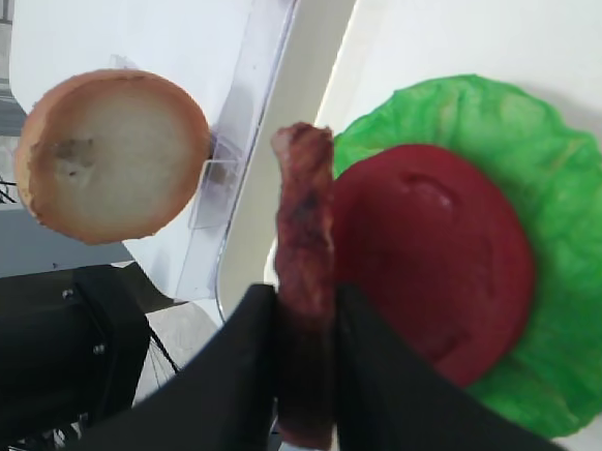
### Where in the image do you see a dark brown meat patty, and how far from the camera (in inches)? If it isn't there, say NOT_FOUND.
(304, 215), 4 inches

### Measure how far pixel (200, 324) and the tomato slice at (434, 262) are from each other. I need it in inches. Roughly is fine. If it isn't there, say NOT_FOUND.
79 inches

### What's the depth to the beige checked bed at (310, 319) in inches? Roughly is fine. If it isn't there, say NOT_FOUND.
NOT_FOUND

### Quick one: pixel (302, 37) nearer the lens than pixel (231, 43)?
Yes

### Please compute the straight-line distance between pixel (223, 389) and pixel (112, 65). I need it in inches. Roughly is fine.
14 inches

